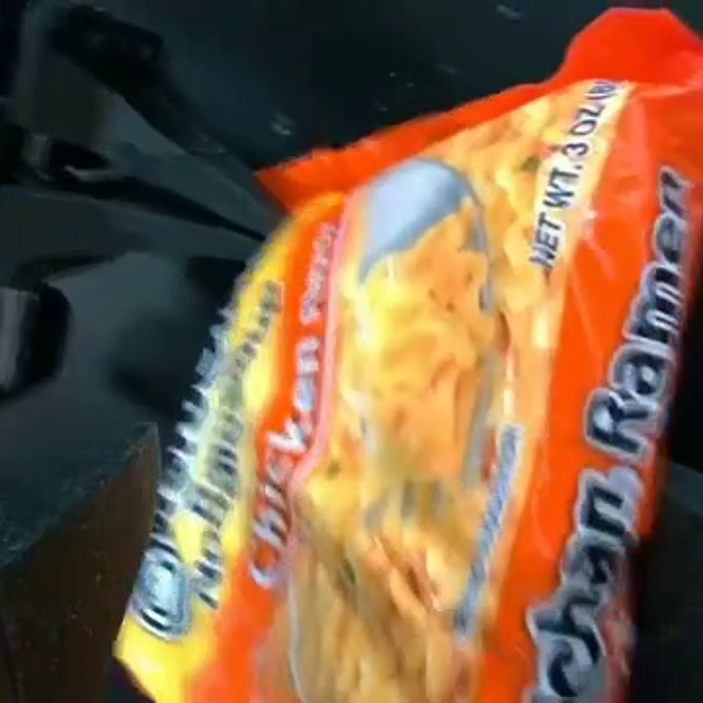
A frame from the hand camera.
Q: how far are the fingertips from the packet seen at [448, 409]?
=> 0.8 inches
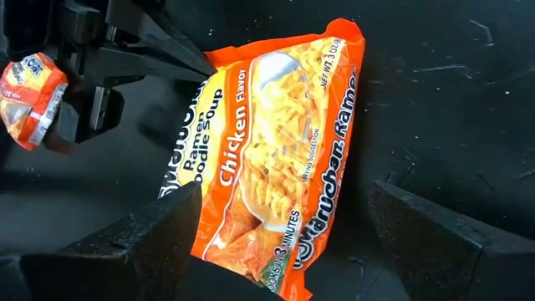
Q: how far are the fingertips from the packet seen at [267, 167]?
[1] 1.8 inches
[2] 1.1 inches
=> 2
